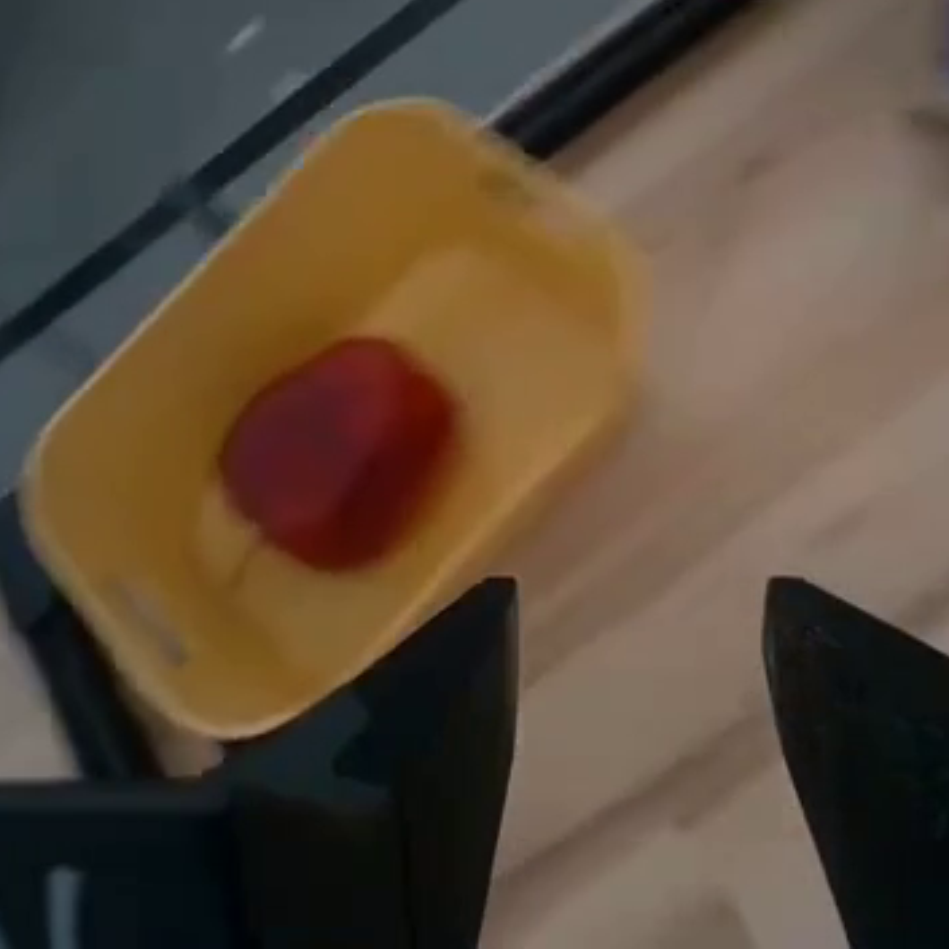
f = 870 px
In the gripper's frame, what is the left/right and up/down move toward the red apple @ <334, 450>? Left: 0.087 meters, down: 0.033 meters.
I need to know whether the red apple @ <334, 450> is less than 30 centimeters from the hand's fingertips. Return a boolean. True
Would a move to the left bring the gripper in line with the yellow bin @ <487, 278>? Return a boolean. True
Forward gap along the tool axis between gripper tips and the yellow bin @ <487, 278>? Approximately 0.266 meters.
